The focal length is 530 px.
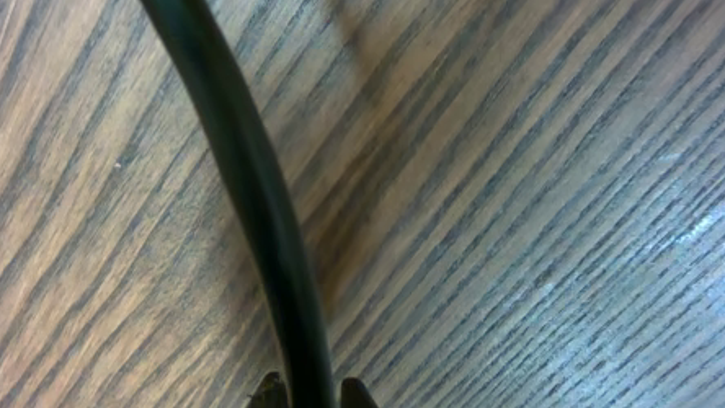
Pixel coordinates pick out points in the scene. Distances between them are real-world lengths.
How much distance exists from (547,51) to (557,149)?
0.017 meters

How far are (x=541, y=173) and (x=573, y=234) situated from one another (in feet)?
0.045

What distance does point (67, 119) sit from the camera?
4.13 inches

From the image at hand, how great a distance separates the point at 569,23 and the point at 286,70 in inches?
1.94

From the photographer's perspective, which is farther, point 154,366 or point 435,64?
point 154,366

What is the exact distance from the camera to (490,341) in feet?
0.370

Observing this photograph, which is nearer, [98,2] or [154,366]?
[98,2]

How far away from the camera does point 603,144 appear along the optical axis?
0.097 metres

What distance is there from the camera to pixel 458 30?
93mm

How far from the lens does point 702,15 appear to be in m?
0.089

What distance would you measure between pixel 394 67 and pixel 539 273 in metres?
0.049

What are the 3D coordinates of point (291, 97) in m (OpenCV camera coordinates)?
(-0.013, -0.020, 0.099)

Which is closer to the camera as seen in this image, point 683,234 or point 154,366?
point 683,234

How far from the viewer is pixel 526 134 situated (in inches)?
3.85

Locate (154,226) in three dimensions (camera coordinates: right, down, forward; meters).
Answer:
(-0.045, 0.005, 0.111)

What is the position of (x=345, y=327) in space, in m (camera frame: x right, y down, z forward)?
(-0.004, 0.027, 0.115)

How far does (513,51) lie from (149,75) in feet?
0.222

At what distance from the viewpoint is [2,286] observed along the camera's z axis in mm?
121

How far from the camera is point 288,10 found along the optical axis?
0.094 meters

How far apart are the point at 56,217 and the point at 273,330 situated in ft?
0.179

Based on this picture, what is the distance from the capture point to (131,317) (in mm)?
120
